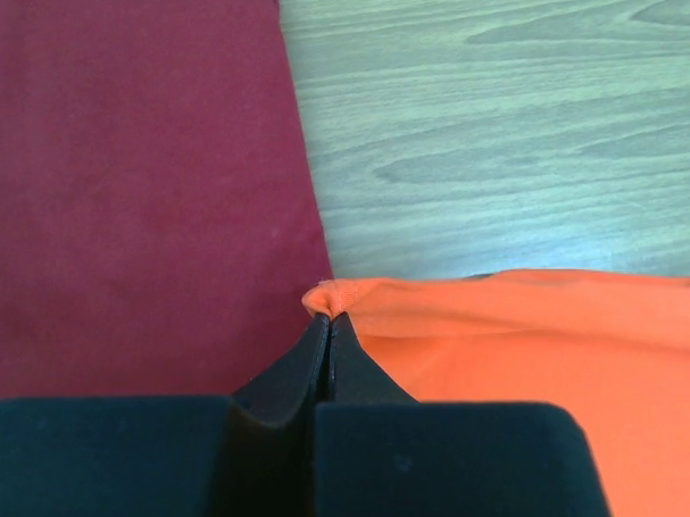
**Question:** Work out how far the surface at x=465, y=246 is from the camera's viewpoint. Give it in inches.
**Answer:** 9.2in

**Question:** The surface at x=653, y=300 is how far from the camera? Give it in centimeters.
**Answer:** 22.8cm

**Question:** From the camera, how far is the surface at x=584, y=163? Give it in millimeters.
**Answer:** 241mm

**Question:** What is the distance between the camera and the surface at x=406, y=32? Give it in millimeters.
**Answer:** 245mm

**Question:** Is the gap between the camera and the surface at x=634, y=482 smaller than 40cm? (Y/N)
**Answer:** Y

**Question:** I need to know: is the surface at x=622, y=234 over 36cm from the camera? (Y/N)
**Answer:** N

